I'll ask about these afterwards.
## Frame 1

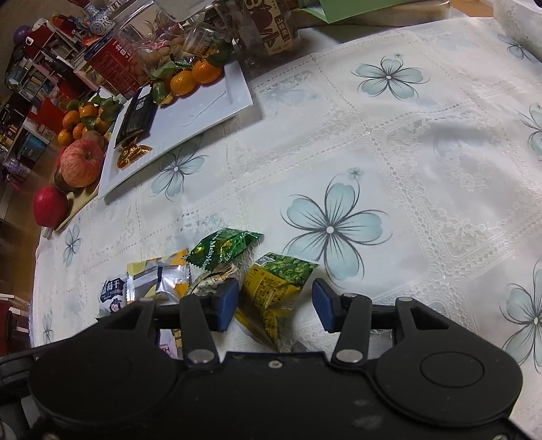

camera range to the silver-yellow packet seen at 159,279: 199 mm
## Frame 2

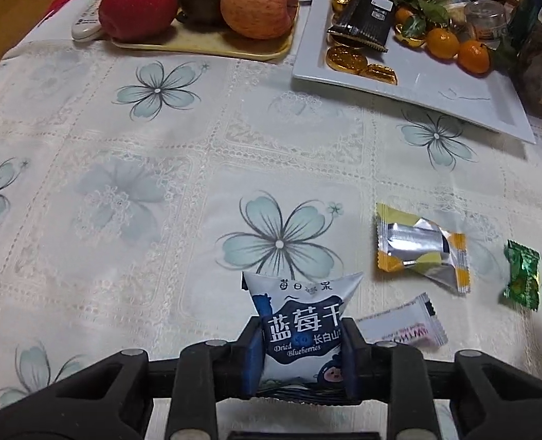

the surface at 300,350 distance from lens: 133 mm
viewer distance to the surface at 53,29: 371 mm
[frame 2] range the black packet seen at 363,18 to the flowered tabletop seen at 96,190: 322 mm
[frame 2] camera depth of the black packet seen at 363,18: 372 mm
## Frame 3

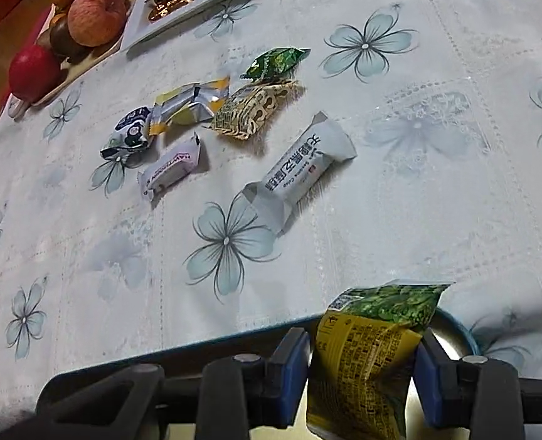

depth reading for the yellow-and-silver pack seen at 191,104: 387 mm
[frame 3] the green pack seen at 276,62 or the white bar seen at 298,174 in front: the white bar
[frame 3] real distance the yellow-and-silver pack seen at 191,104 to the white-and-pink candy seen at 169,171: 62 mm
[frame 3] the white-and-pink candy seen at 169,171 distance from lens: 370 mm
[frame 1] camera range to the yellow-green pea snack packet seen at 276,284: 137 mm
